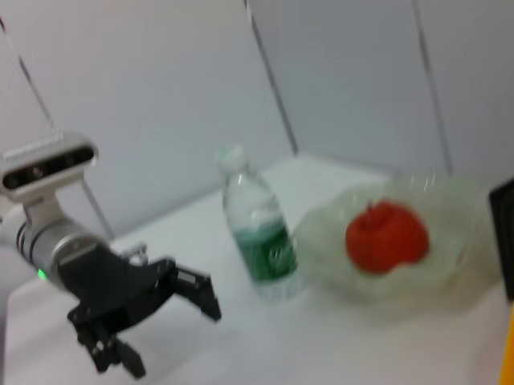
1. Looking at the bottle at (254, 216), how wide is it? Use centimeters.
5.6cm
